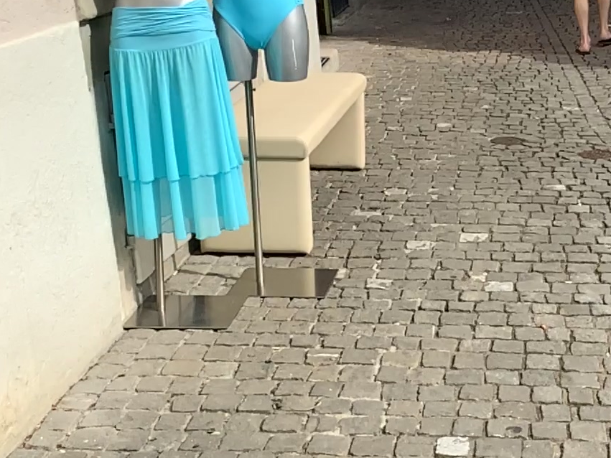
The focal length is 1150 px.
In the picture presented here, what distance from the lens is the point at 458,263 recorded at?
427 centimetres

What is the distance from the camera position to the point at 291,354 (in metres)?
3.52

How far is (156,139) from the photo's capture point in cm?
369

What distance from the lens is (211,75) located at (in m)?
3.61

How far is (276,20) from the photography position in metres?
3.82

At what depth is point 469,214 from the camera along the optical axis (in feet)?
15.9

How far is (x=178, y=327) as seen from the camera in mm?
3778

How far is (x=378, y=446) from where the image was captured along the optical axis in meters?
2.93

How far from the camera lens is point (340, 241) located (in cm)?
461
